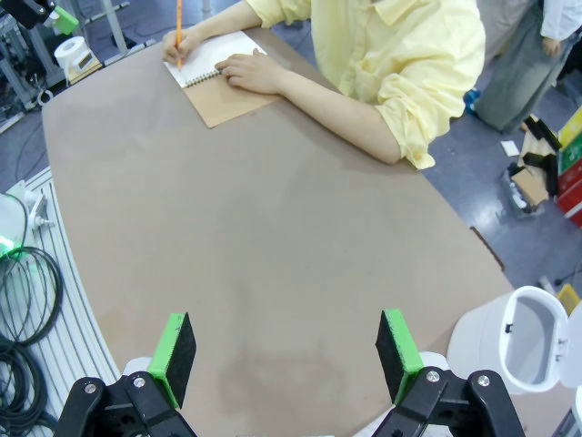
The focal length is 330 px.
Camera distance of point (162, 150) in mm? Answer: 559
Looking at this photo, would you say point (111, 117) is nearer to the camera than point (342, 336)? Answer: nope
Quick sanity check: point (426, 191) more than 1000 millimetres out from the camera? Answer: nope
Can you tell if point (572, 245) is more than 3900 millimetres away from the camera? Answer: nope
Point (415, 114) is how far from the camera in mm? Answer: 506
What distance is point (477, 24) from the camera at in mm? Answer: 450
